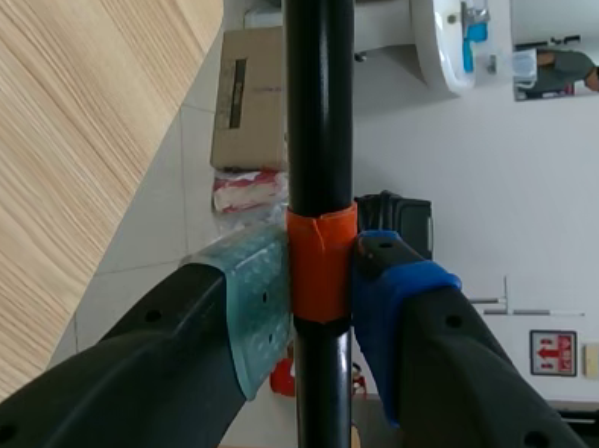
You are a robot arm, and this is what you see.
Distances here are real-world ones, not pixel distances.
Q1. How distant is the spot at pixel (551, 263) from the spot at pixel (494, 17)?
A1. about 0.95 m

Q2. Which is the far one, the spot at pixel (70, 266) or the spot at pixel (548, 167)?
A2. the spot at pixel (548, 167)

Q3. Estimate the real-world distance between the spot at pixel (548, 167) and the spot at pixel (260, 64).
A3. about 1.10 m

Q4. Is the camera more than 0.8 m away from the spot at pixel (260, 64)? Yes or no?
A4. yes

